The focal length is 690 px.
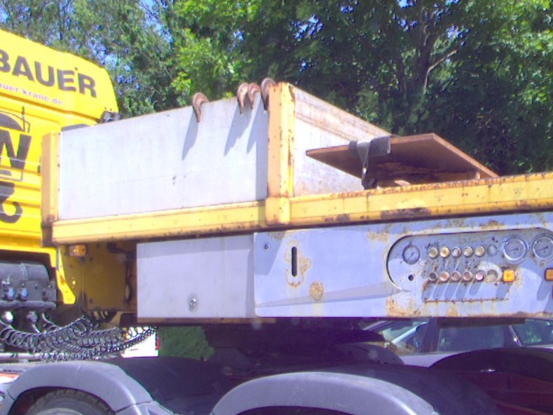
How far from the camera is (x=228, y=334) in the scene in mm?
3161

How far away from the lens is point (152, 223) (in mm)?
2814

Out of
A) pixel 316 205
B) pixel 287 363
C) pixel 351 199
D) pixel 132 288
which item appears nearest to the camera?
pixel 351 199

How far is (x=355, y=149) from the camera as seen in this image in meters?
2.61

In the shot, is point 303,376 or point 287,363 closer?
point 303,376

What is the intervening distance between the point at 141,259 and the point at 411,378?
1704 millimetres

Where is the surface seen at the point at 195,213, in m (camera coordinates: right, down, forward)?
(-0.30, 0.03, 2.67)

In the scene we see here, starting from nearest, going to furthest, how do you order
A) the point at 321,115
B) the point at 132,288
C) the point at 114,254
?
the point at 321,115 → the point at 114,254 → the point at 132,288

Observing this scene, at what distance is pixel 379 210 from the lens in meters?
2.22

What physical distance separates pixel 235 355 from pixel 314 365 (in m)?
0.69

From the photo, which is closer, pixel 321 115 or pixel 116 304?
pixel 321 115

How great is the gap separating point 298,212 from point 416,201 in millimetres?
423

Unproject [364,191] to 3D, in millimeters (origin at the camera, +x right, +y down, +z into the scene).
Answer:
(332, -60, 2584)

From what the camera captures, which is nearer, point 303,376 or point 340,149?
point 340,149

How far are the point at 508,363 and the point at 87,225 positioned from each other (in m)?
2.32

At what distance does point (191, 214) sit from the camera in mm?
2684

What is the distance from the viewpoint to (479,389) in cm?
358

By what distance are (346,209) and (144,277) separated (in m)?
1.56

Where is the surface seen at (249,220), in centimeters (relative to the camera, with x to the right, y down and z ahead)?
(-9, 5, 250)

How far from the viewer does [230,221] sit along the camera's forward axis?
2.55 meters

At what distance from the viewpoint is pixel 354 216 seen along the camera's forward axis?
233cm

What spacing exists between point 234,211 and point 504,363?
6.58 ft

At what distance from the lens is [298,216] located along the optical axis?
2654mm
